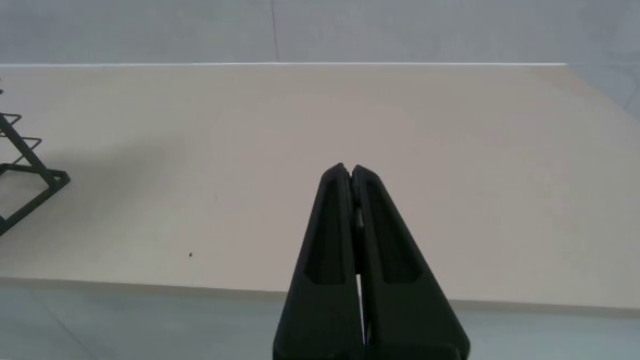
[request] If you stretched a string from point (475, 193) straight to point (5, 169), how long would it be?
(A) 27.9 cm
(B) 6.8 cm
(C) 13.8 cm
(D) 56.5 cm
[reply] D
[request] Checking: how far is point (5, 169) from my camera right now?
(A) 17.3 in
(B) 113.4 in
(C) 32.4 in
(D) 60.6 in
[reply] A
